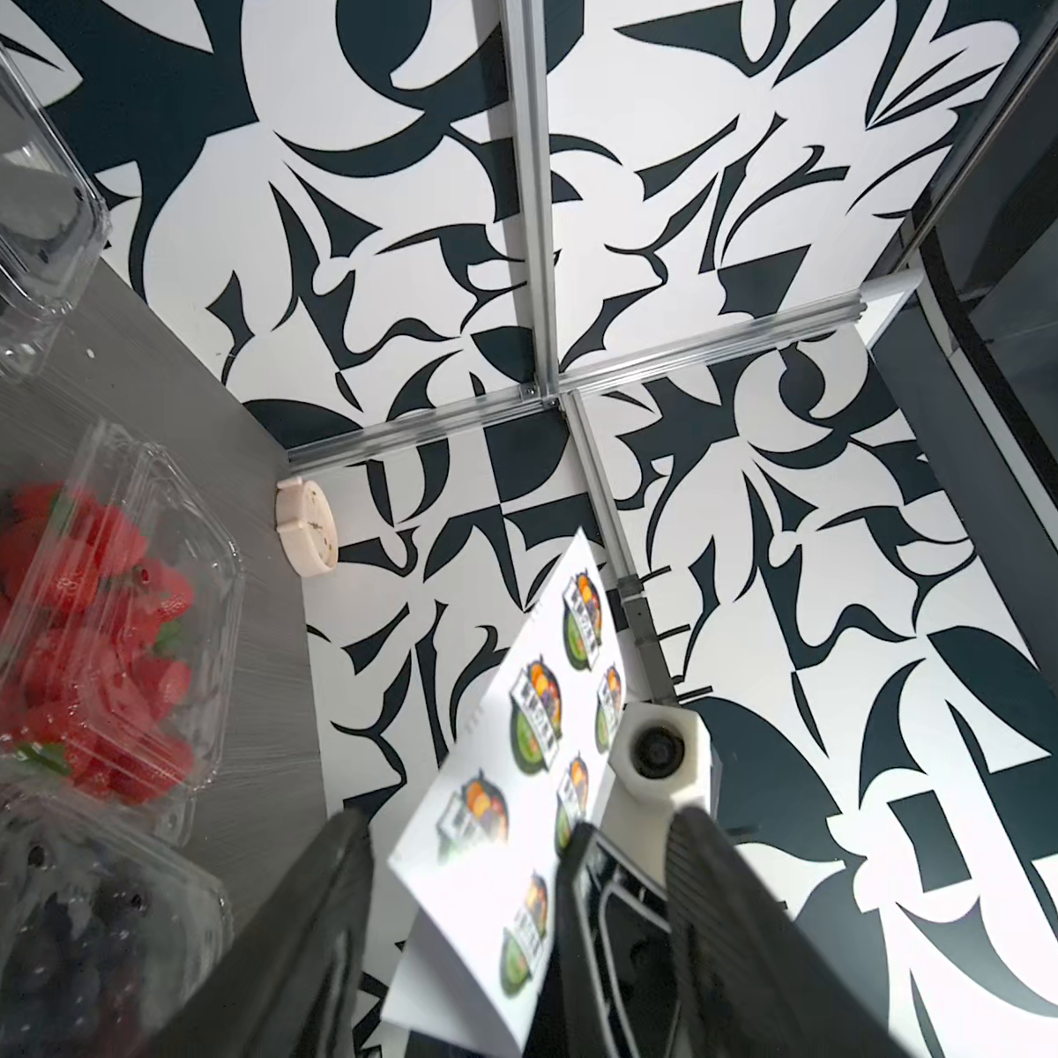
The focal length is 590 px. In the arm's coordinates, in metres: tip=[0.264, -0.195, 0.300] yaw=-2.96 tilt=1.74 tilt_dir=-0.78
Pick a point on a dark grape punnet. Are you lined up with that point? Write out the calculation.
Dark grape punnet: at (69, 933)
Going straight down, the gripper lands at: (420, 872)
Gap right in the picture ≈ 0.036 m, ignoring height (the point only appears left of the landing spot because of the viewpoint)
Gap up in the picture ≈ 0.173 m, ignoring height (the point only appears below the landing spot because of the viewpoint)
Picture right, in the arm's axes = (cos(yaw), sin(yaw)) = (cos(-2.96), sin(-2.96)) = (-0.984, -0.181)
Picture up, in the arm's axes = (-sin(yaw), cos(yaw)) = (0.181, -0.984)
Move = gap right × picture right + gap up × picture up = 0.036 × (-0.984, -0.181) + 0.173 × (0.181, -0.984) = (-0.004, -0.177) m
Goal = tip + move = (0.264, -0.195) + (-0.004, -0.177) = (0.260, -0.372) m
Length of the move = √((-0.004)² + (-0.177)²) = 0.177 m
Lined up (within 0.02 m)? 0.177 ≥ 0.02, so no
